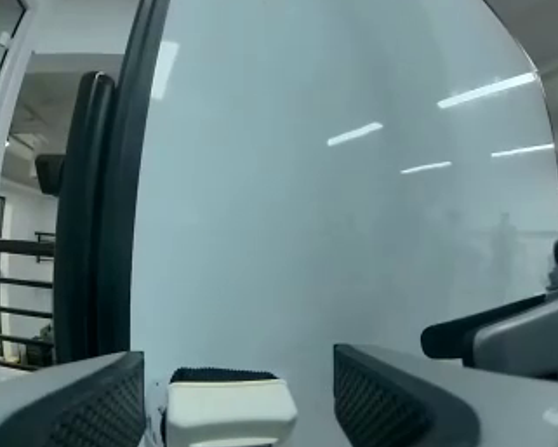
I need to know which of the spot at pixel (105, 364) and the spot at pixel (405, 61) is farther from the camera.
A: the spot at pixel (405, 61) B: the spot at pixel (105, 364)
A
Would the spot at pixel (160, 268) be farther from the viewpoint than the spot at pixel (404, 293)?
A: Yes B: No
B
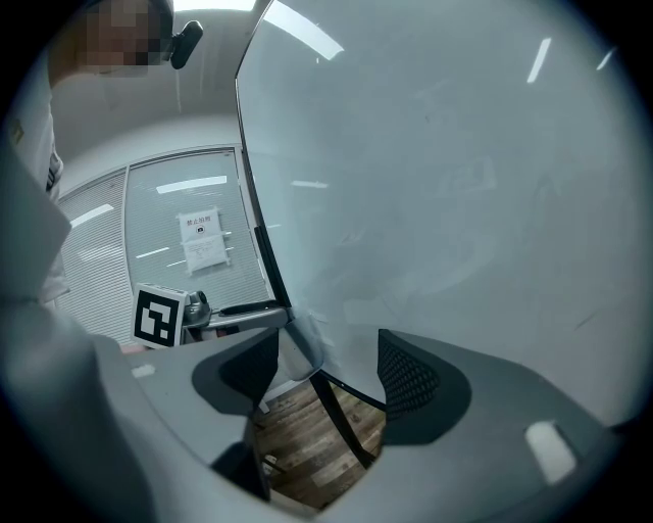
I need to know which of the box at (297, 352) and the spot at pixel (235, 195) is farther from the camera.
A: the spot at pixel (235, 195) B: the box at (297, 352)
A
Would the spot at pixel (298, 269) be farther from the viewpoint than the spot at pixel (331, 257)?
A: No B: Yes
B
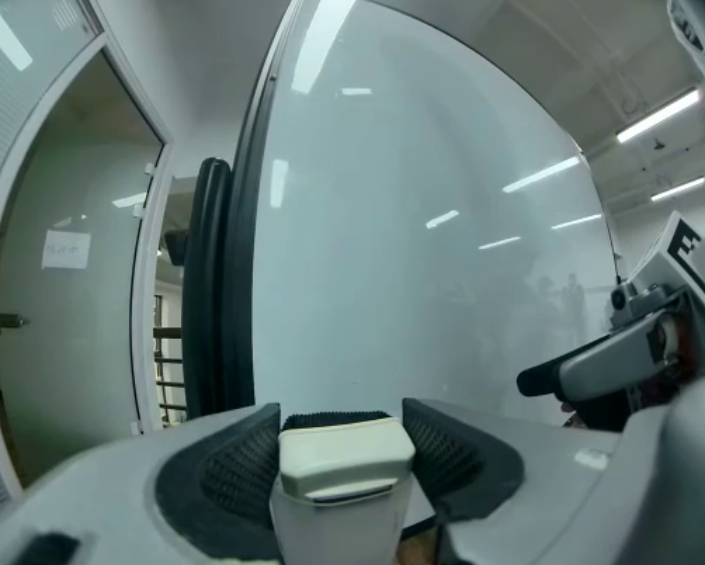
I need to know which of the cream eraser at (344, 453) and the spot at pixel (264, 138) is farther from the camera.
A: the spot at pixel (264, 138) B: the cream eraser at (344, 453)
A
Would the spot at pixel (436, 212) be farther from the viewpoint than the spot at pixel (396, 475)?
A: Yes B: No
A
